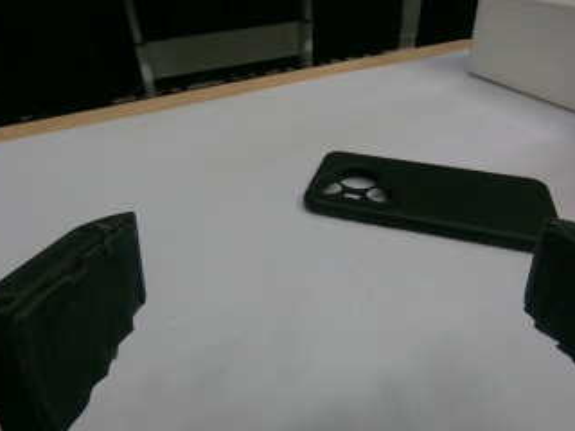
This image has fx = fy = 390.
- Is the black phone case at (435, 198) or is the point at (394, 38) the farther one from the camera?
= point at (394, 38)
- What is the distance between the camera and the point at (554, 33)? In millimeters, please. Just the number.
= 377
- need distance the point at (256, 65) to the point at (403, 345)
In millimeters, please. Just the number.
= 1812
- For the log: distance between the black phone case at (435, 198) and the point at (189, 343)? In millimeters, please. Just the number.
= 181
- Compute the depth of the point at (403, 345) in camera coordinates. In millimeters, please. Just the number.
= 186
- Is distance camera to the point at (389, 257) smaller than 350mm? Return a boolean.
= true
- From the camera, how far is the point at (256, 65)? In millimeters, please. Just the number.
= 1818
